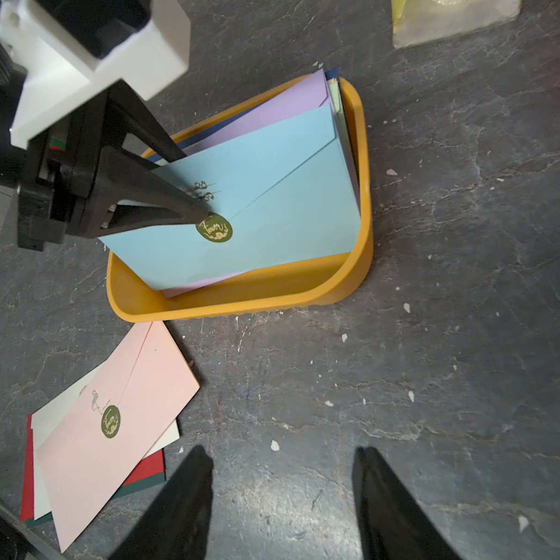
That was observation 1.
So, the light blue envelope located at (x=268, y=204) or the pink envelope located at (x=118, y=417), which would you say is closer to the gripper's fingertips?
light blue envelope
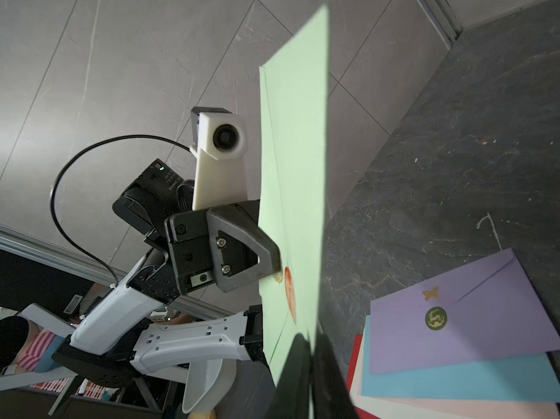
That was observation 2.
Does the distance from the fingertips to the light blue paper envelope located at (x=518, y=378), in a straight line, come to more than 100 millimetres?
Yes.
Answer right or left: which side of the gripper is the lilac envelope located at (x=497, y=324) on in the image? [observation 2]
right
